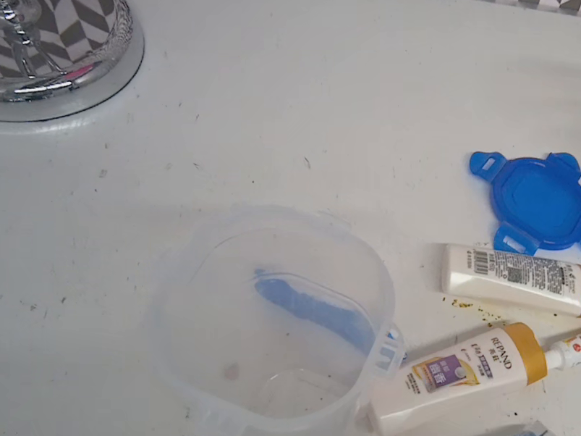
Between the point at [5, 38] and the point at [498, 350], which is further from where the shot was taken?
the point at [5, 38]
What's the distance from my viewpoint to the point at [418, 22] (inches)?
19.8 in
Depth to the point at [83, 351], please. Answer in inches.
12.9 in
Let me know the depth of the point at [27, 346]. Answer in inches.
13.0 in
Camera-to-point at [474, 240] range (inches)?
14.2 in
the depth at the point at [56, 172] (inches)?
16.0 in
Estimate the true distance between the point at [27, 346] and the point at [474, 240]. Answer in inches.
11.5 in
